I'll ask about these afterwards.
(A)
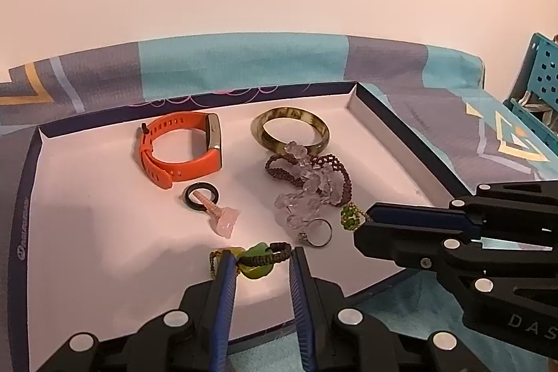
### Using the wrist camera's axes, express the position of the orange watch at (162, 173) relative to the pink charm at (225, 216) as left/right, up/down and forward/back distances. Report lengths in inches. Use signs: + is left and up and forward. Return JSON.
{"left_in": 1.7, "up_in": 1.0, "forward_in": 0.3}

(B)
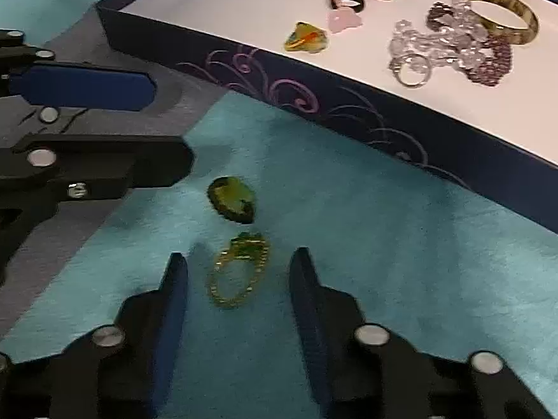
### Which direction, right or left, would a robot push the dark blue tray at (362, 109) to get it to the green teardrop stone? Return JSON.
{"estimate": "left"}

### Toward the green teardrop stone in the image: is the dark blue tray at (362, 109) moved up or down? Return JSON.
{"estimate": "down"}

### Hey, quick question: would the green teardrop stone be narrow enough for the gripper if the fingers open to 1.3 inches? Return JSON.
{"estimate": true}

